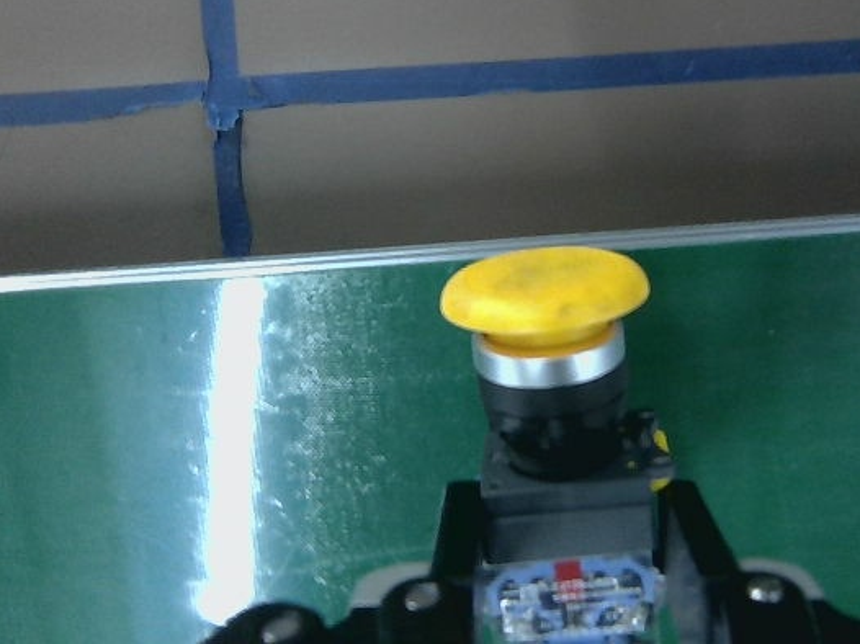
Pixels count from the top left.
Query: What's the biggest dimension of the rounded yellow cap?
Result: 4.0 centimetres.
Query: What distance is the rounded yellow cap from the camera at?
Result: 14.1 centimetres.
